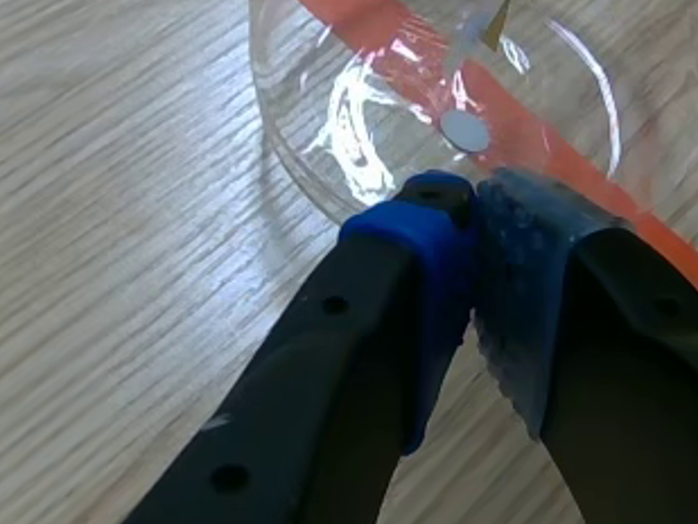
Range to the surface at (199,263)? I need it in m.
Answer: 0.183 meters
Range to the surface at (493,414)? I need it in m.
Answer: 0.172 meters
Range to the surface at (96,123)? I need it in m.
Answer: 0.195 meters
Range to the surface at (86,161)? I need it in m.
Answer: 0.191 meters
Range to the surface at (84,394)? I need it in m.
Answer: 0.171 meters
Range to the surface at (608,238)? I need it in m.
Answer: 0.102 meters
